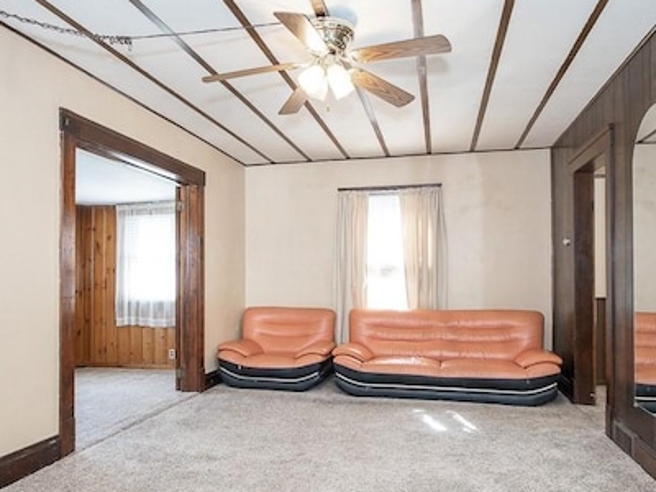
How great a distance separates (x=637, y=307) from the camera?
9.65 ft

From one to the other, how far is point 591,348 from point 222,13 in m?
4.00

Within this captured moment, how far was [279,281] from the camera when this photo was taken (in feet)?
19.5

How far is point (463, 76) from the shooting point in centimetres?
342

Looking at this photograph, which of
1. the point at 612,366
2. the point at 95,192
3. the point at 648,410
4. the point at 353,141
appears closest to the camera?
the point at 648,410

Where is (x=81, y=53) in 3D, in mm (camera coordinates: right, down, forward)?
(-1555, -1198, 3081)

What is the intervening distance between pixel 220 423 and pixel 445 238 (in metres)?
3.22

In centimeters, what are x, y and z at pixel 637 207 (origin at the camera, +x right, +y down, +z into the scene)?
(192, -23, 298)

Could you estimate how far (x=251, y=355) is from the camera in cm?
510

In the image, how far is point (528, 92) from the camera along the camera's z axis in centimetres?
373

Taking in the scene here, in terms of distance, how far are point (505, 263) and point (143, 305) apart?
15.8 feet

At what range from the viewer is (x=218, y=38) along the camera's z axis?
2884 mm

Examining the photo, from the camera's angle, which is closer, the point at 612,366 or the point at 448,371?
the point at 612,366

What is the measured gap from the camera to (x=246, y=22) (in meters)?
2.72

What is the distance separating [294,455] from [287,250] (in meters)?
3.23

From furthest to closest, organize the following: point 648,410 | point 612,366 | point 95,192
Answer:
point 95,192, point 612,366, point 648,410

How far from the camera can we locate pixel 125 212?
6.72m

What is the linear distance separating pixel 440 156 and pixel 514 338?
87.5 inches

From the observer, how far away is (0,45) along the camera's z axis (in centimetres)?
274

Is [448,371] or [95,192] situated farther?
[95,192]

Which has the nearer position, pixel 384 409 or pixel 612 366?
pixel 612 366

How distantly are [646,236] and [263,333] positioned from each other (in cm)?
395

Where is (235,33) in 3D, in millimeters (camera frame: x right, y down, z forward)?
(-536, -1210, 2834)
